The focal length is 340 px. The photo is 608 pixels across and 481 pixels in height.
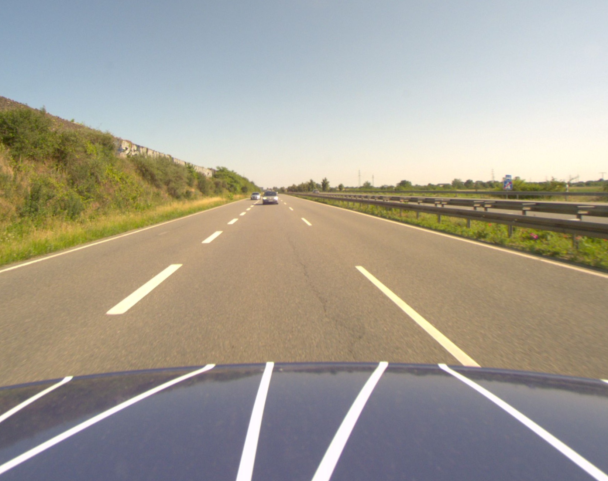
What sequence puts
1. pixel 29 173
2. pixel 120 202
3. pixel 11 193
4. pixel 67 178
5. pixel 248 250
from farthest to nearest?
1. pixel 120 202
2. pixel 67 178
3. pixel 29 173
4. pixel 11 193
5. pixel 248 250

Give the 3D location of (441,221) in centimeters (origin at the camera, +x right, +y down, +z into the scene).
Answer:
(532, -81, 1389)

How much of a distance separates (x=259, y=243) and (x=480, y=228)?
24.2ft

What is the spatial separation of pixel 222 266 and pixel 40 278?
12.8ft

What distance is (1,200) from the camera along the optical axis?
12188 mm

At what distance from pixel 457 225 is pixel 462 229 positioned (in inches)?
23.1

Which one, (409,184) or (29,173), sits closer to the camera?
(29,173)

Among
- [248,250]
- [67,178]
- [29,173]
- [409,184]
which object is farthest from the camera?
[409,184]

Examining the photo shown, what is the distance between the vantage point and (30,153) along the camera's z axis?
51.8 ft

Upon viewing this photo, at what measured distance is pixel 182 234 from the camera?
1328cm

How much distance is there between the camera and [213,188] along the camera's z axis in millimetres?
62632

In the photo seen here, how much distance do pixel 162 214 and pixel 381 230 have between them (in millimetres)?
13235

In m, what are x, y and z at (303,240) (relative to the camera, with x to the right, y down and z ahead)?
(-0.07, -0.04, 10.68)

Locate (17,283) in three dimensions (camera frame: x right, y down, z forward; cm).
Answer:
(-585, 89, 647)

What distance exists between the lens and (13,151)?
14.4 metres

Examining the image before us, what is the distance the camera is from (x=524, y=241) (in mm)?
9528

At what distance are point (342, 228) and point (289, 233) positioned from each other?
86.9 inches

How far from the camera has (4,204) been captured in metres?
12.2

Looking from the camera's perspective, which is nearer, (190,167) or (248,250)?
(248,250)

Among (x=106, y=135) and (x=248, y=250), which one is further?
(x=106, y=135)

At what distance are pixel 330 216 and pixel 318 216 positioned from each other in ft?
2.32

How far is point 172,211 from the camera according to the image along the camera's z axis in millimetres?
22438

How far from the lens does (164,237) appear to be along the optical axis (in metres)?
12.6
